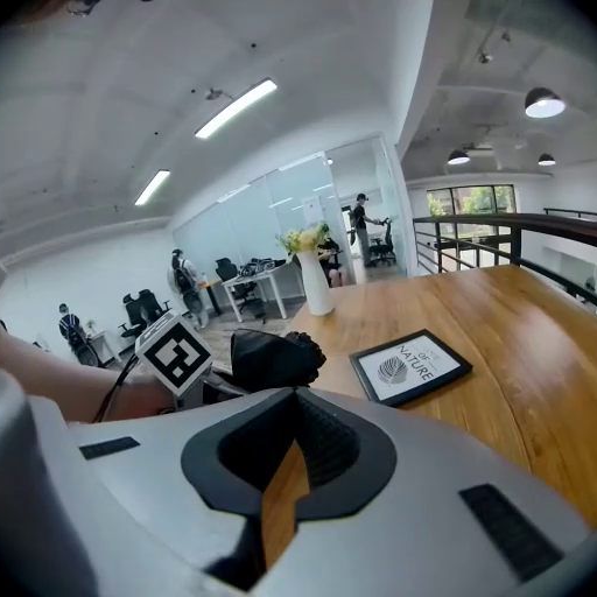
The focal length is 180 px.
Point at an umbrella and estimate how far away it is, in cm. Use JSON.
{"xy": [273, 358], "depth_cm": 24.2}
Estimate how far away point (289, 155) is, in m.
2.49
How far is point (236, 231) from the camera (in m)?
3.38
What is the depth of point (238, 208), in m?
3.16
